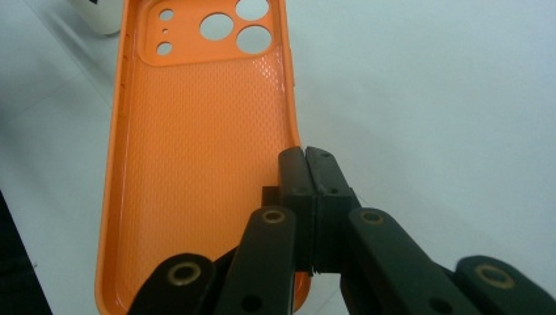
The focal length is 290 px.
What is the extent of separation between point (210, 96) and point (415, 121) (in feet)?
0.510

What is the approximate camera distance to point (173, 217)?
0.140m

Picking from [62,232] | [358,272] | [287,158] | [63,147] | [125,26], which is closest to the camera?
[358,272]

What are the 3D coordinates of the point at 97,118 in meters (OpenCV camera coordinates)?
(-0.163, -0.035, 0.256)

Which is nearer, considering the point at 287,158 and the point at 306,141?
the point at 287,158

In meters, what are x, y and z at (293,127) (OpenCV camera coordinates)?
(0.008, -0.015, 0.143)

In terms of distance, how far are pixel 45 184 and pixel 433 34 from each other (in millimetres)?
359

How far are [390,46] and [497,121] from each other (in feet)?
0.350

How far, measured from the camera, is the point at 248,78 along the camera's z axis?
172mm

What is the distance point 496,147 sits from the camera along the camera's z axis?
0.204 meters

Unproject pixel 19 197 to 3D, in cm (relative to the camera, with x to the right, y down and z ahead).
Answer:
(-20.9, 3.3, 22.9)

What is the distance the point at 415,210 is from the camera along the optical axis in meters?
0.192

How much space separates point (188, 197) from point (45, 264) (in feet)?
0.477

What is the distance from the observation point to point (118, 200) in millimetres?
144

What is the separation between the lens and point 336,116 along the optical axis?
23.1 cm

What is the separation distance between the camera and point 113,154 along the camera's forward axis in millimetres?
146

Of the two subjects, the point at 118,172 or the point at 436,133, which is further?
the point at 436,133

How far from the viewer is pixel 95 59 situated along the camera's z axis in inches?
11.47

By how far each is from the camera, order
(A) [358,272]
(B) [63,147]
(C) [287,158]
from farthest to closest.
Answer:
(B) [63,147] > (C) [287,158] > (A) [358,272]

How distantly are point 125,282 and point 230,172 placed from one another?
68mm

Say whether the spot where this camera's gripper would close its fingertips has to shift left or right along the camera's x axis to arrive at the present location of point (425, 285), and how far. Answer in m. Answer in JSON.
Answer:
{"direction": "right", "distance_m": 0.017}

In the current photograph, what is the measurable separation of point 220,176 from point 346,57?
0.174 m

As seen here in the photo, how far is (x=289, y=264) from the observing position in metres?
0.055

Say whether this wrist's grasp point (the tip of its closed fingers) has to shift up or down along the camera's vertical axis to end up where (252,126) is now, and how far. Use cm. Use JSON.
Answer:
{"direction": "up", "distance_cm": 2.4}

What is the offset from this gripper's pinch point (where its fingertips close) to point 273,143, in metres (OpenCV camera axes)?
(-0.011, -0.014, 0.042)

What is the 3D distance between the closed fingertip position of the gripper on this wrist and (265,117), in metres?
0.059

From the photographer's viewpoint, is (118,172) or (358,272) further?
(118,172)
